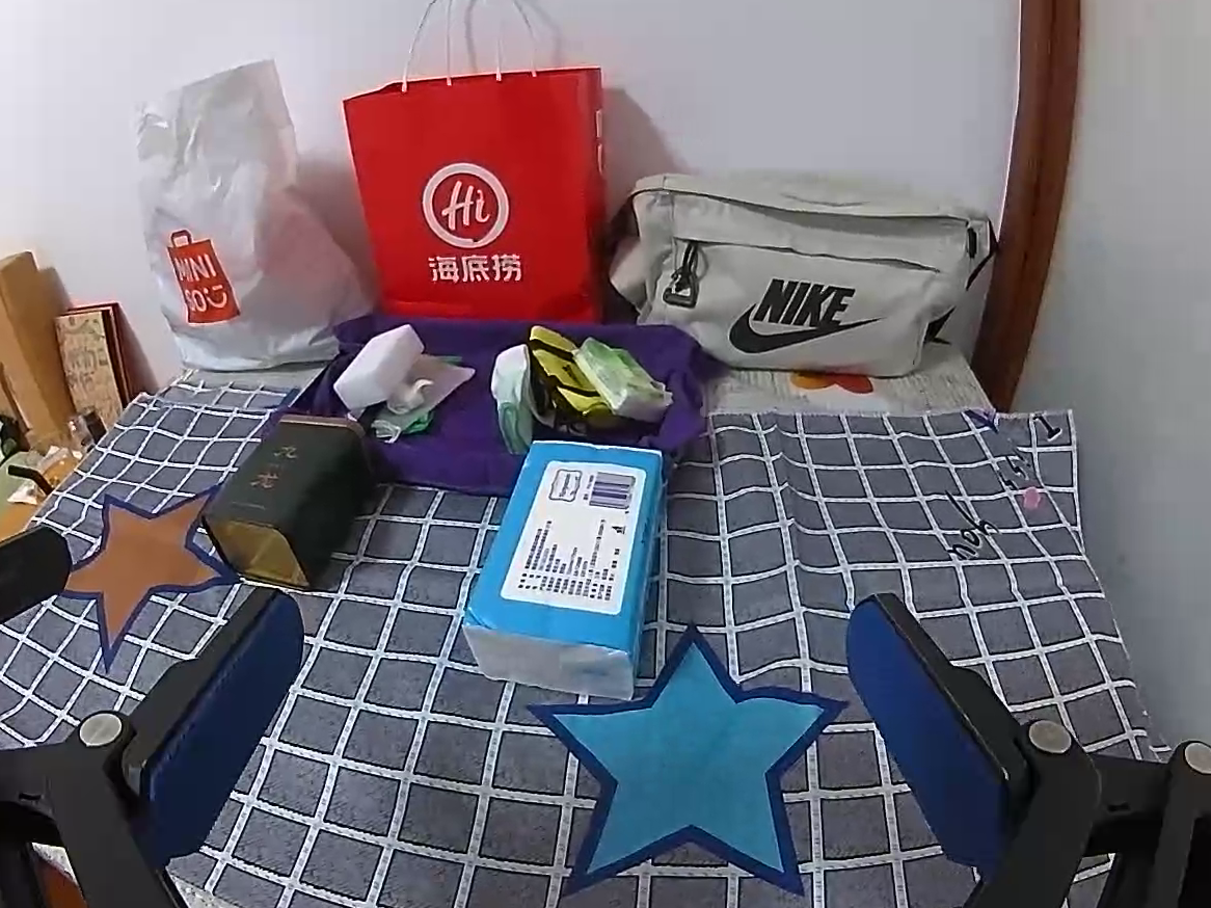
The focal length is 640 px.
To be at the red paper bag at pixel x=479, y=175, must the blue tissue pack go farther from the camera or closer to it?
Farther
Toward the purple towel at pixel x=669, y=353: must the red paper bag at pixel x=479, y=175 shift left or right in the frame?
Right
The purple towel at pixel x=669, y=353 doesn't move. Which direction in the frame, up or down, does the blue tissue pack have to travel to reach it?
Up
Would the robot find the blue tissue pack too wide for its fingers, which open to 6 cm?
Yes
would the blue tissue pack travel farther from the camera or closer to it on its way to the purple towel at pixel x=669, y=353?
Farther
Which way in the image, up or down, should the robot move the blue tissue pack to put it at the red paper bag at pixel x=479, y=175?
Up
